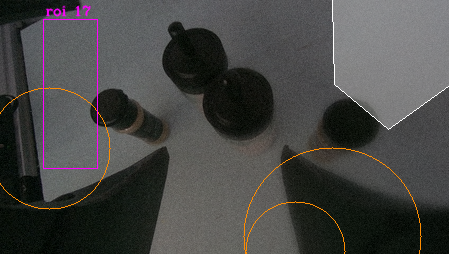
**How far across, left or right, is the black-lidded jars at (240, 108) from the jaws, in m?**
right 0.013

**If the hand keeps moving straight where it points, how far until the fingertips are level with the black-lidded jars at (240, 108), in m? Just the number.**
0.051

